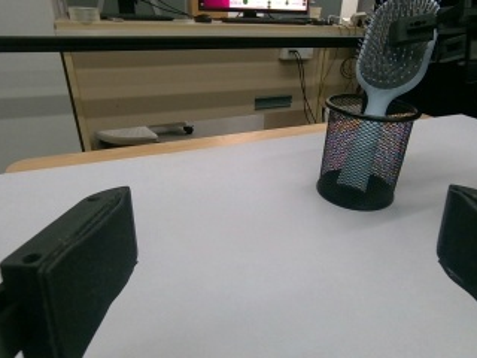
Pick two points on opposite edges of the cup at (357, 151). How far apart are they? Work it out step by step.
Physical size ≈ 7.5 cm
Opposite edges: (323, 147), (403, 158)
Size in pixels = √((403 − 323)² + (158 − 147)²) = 81 px
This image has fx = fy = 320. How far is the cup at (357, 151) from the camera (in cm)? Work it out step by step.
Depth = focal length × physical size ÷ size in pixels = 320 × 7.5 ÷ 81 = 29.6 cm
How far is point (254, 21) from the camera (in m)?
1.642
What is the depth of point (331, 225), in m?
0.297
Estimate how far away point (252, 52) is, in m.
1.465
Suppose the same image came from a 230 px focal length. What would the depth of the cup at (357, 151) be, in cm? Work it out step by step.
Depth = focal length × physical size ÷ size in pixels = 230 × 7.5 ÷ 81 = 21.3 cm
